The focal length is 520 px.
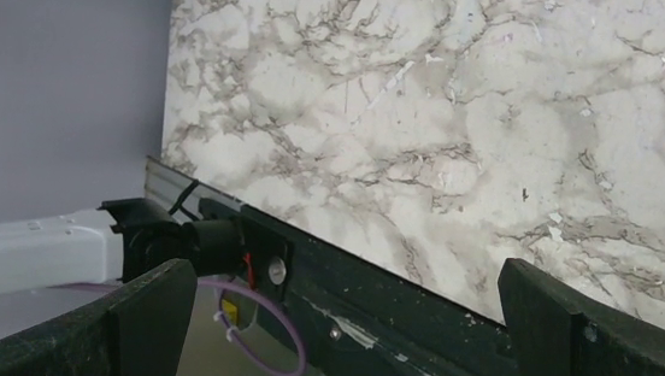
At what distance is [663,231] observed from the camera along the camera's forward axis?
0.907ft

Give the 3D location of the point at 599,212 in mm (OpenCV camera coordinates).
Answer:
(161, 15, 304)

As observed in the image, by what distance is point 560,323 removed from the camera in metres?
0.101

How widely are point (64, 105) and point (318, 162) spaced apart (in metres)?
0.431

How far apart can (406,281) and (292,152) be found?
191 millimetres

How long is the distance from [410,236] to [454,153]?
0.260 feet

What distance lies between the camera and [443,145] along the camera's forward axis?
393 millimetres

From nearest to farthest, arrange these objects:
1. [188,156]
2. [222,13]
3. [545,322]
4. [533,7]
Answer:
[545,322], [533,7], [222,13], [188,156]

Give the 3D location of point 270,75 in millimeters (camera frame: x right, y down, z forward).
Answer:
(-65, -120, 569)

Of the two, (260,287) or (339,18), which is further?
(260,287)

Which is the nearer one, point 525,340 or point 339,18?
point 525,340

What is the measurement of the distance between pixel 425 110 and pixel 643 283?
197mm

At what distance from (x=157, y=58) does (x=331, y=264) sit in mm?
479

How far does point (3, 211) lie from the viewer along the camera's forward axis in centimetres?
72.5

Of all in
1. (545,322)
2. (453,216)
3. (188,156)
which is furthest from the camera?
(188,156)

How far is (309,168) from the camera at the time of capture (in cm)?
52.1

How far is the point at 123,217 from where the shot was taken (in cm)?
50.8

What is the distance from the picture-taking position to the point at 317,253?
1.687 feet

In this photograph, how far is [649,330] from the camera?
8.8cm

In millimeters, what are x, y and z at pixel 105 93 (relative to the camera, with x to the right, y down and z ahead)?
(-322, -134, 768)

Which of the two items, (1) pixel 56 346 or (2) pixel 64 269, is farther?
(2) pixel 64 269

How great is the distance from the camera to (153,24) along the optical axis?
0.786 metres

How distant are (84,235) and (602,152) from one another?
41.8cm
